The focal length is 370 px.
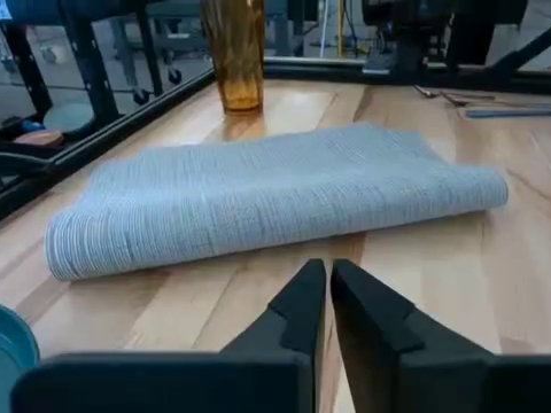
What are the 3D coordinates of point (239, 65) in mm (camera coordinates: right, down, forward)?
(-53, -210, 560)

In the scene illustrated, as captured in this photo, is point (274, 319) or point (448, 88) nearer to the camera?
point (274, 319)

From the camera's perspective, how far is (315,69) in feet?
2.484

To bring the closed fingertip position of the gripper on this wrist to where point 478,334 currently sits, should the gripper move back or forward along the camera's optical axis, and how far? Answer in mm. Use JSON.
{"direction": "forward", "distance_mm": 111}

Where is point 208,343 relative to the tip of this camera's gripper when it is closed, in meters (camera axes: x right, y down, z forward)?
(-0.057, 0.065, 0.124)

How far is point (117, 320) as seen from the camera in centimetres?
25.4

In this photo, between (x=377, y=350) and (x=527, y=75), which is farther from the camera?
(x=527, y=75)

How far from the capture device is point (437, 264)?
269mm

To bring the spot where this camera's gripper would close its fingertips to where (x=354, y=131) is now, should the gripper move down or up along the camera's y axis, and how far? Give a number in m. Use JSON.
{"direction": "up", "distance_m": 0.114}

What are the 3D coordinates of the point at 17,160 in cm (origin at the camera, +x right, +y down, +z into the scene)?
(-27.5, -5.0, 40.9)

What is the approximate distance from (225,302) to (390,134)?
302 millimetres

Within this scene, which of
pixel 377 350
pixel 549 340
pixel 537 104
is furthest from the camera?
pixel 537 104

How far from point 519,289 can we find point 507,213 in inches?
3.65

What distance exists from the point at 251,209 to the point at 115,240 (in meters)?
0.102

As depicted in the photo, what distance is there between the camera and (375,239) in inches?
11.83

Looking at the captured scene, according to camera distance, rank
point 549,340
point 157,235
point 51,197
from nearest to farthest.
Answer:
1. point 549,340
2. point 157,235
3. point 51,197

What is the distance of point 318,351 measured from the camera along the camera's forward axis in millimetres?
65

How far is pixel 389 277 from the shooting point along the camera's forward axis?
266 millimetres

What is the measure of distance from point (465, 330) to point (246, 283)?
0.149 m

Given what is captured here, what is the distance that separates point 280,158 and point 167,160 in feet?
0.430

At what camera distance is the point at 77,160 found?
450 mm

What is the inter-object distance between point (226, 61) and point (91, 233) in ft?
1.224

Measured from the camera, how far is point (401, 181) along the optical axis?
305 millimetres

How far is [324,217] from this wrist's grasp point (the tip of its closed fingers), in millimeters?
185

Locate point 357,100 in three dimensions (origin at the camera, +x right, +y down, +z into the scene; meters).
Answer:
(0.141, -0.182, 0.633)

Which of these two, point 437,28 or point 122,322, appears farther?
point 437,28

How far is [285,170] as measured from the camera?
392 mm
